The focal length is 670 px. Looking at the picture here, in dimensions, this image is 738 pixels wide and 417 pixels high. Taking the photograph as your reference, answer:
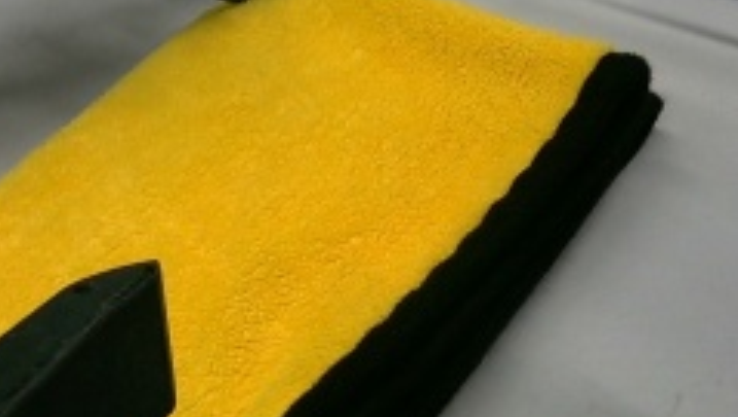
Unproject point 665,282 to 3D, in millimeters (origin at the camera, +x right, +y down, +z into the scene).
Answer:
(68, 17, 148)

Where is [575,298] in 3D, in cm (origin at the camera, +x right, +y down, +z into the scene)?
(4.8, 2.1, 15.1)

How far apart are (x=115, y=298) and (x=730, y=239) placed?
0.134 m

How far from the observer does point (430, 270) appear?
0.152 meters

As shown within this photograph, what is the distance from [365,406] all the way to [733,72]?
0.448 feet

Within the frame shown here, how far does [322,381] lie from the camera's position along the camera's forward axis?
0.140 m

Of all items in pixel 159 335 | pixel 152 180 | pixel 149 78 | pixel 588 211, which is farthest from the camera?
pixel 149 78

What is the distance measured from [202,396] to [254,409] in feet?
0.043

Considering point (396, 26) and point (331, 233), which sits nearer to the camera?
point (331, 233)

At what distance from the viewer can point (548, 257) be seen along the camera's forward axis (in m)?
0.157

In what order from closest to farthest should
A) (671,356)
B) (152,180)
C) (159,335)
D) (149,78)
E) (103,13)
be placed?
1. (159,335)
2. (671,356)
3. (152,180)
4. (149,78)
5. (103,13)

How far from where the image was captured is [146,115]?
0.208m

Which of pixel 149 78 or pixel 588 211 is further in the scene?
pixel 149 78

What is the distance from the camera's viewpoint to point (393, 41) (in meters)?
0.198

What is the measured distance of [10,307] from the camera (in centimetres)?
17.5

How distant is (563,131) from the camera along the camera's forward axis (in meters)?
0.163

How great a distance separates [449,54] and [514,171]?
0.146ft

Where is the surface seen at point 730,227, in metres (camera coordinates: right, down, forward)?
(0.085, 0.004, 0.152)

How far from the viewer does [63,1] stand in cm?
29.9

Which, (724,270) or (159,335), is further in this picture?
(724,270)

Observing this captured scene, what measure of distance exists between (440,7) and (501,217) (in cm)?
7.2

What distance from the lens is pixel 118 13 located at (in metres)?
0.280
